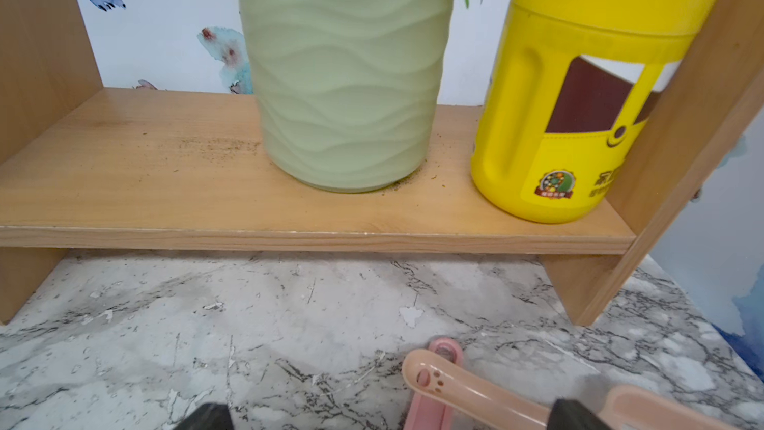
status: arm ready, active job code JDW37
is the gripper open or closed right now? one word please open
remaining end effector advance to the bottle seen at x=577, y=111? Use a full sentence. Moving straight along its axis, the tool tip reaches the level of the bottle seen at x=577, y=111 after 8.6 centimeters.
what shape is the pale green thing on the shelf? round, tapering towards the bottom
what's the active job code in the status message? the active job code is JDW37.
Does the bottle seen at x=577, y=111 lie left or right of the jaws? Use a full sentence. Aligning the TCP with the bottle seen at x=577, y=111 requires a shift to the right.
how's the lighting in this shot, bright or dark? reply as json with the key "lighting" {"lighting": "bright"}
